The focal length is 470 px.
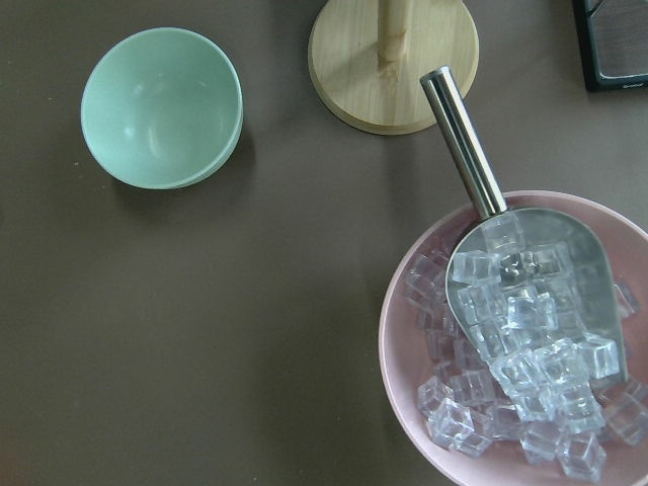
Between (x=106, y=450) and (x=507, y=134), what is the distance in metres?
0.45

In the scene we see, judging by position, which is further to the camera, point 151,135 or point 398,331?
point 151,135

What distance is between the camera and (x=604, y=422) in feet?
1.01

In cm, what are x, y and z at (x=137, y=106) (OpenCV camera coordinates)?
(-16.8, -12.1, 41.9)

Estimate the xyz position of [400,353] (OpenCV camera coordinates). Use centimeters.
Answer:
(5.5, 8.3, 34.4)

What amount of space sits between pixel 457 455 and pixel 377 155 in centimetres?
24.6

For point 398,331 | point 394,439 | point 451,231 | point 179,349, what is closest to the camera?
point 451,231

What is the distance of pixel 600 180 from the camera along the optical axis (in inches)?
15.57

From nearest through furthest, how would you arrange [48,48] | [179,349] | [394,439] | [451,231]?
[451,231] < [394,439] < [179,349] < [48,48]

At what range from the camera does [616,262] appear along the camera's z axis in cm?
32.9

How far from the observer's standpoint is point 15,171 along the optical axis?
445 millimetres

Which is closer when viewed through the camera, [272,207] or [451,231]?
[451,231]

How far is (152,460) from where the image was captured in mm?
404

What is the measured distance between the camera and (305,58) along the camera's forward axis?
1.416 ft

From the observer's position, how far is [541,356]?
0.987 feet

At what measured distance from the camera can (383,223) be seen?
40.8cm

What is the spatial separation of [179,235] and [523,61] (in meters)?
0.34

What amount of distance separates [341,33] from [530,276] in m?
0.27

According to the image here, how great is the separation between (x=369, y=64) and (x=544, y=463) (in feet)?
1.12

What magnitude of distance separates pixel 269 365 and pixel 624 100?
0.38 metres

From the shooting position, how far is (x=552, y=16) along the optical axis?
414 millimetres

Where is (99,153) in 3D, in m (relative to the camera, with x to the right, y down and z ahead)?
(-0.184, -0.072, 0.381)

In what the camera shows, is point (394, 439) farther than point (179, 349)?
No
